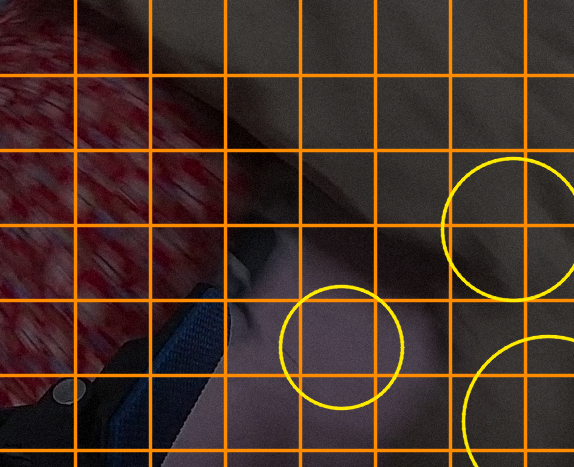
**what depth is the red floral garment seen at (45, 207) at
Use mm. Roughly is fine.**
212 millimetres

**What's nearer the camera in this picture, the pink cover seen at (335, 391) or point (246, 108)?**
Point (246, 108)

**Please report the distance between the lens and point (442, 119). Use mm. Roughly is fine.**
170 millimetres

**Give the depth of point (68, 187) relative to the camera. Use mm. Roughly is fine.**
215 millimetres

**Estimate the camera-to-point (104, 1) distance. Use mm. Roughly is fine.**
200 millimetres

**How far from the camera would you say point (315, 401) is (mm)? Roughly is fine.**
235 millimetres

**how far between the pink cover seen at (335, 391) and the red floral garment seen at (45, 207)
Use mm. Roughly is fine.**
154 millimetres

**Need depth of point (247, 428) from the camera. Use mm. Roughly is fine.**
243 millimetres

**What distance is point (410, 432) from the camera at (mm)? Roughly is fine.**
214 millimetres

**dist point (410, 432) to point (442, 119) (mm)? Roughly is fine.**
139 millimetres

